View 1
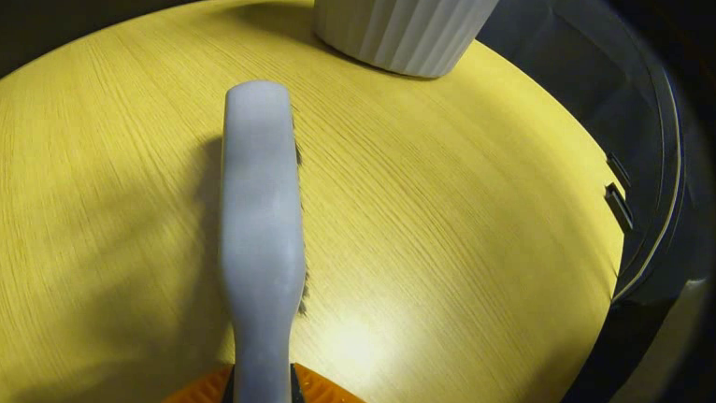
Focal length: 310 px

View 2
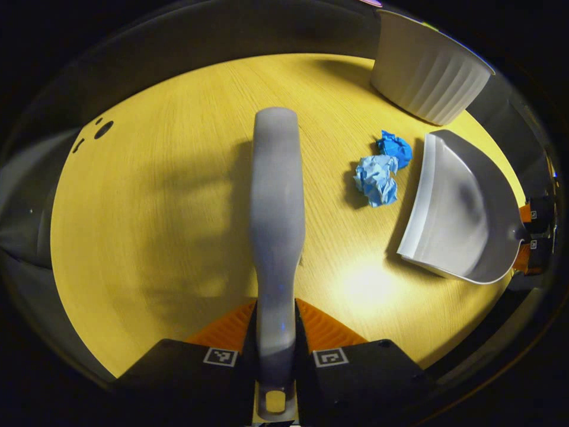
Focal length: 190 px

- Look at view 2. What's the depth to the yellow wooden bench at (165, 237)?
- The yellow wooden bench at (165, 237) sits 151 millimeters from the camera.
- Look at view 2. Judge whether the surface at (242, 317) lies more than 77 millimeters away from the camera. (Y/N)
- Y.
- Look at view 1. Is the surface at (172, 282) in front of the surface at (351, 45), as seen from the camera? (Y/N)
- Y.
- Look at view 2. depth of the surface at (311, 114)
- Measured from the camera, the surface at (311, 114) is 197 millimeters away.
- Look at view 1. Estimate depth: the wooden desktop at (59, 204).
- Seen from the camera, the wooden desktop at (59, 204) lies at a depth of 117 millimeters.
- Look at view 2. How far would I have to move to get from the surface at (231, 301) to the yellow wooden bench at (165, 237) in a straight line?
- Measured in 3D, the distance from the surface at (231, 301) to the yellow wooden bench at (165, 237) is 90 millimeters.
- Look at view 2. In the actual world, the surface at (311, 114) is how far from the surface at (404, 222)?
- A straight line from the surface at (311, 114) to the surface at (404, 222) would be 170 millimeters long.
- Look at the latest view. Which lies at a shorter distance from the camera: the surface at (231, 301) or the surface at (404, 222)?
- Of the surface at (231, 301) and the surface at (404, 222), the lower depth value goes to the surface at (231, 301).
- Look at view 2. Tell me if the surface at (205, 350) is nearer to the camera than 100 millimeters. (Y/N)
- Y.
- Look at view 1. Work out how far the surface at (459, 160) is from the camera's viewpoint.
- From where the picture was taken, the surface at (459, 160) is about 237 millimeters away.
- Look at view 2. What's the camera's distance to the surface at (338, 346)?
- From the lens, the surface at (338, 346) is about 70 millimeters away.
